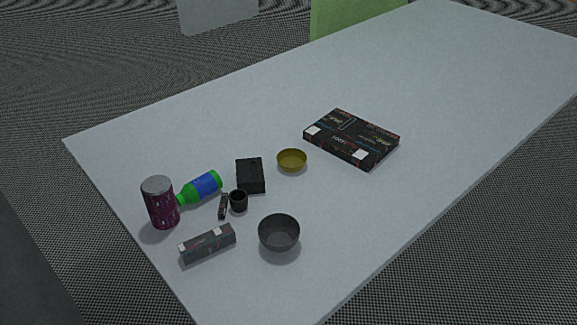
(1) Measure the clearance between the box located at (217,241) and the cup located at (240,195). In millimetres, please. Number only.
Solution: 59
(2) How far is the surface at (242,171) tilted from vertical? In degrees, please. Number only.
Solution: 90
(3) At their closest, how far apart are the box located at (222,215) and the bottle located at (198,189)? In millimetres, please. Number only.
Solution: 18
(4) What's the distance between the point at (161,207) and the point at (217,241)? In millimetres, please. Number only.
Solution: 145
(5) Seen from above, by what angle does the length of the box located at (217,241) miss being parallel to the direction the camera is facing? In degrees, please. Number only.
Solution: 58
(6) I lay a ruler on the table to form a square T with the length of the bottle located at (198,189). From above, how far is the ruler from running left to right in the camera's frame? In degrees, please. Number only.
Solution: 47
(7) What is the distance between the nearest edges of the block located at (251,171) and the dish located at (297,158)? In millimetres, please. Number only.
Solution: 40
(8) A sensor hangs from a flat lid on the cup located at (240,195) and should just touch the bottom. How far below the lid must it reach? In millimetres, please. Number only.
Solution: 36
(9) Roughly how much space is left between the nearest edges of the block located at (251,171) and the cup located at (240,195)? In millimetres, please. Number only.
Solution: 16
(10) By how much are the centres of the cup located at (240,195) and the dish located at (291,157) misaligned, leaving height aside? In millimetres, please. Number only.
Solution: 202
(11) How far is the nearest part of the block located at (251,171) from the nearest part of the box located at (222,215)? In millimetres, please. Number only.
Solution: 25
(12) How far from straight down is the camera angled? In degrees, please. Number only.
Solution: 49
